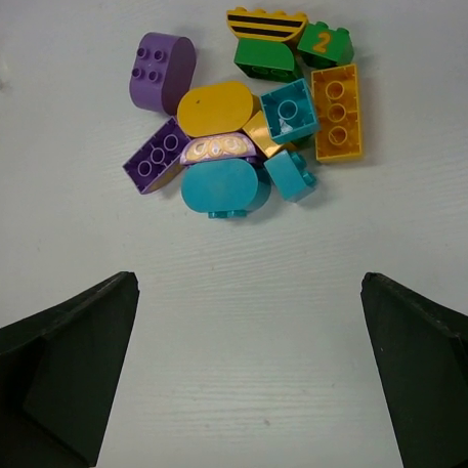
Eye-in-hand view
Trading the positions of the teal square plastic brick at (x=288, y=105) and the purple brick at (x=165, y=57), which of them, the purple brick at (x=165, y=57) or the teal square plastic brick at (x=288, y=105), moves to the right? the purple brick
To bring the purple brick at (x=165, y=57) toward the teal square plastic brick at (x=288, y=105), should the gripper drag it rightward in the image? yes
